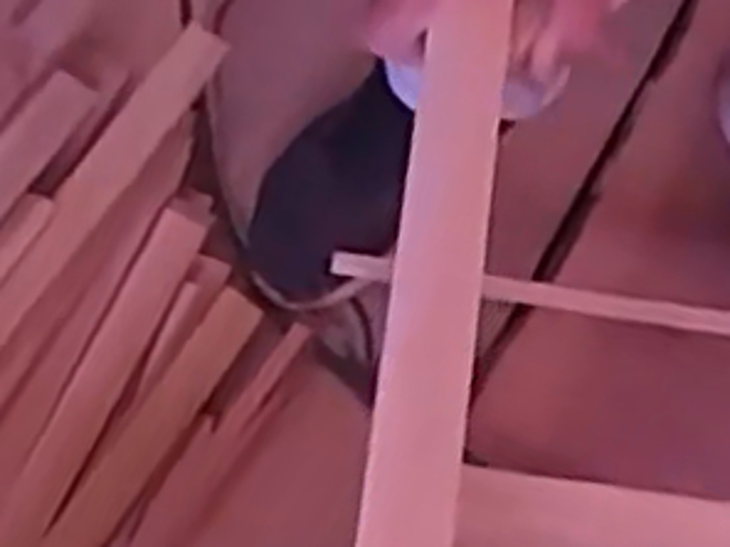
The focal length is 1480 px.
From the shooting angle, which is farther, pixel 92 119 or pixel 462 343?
pixel 92 119

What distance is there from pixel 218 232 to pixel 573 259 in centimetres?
25.5

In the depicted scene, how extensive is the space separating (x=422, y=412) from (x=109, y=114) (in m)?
0.492

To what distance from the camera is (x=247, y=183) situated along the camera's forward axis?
40.94 inches

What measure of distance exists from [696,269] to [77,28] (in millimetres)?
484

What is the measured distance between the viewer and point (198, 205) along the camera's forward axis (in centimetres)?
101.0

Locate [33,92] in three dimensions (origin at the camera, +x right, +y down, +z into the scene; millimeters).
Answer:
(-213, -116, 941)

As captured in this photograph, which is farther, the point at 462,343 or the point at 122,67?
the point at 122,67

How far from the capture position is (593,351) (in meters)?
0.975

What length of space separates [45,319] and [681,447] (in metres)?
0.418

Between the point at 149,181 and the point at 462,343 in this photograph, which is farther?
the point at 149,181

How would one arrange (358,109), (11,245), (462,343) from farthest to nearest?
(358,109), (11,245), (462,343)

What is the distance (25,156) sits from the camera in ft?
3.011

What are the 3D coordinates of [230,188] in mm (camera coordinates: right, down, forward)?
(-94, -60, 1034)

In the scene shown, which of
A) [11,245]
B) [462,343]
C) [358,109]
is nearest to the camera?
[462,343]

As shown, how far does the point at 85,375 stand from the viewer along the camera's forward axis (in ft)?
3.080

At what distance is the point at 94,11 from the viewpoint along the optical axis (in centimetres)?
100.5

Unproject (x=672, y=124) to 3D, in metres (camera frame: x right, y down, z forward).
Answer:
(0.228, -0.111, 1.102)

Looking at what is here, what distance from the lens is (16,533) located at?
0.909 meters

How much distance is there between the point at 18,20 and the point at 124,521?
33.1cm

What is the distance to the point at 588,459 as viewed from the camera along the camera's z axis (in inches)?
37.30

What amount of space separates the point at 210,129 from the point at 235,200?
55mm

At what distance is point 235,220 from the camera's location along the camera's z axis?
3.454 feet
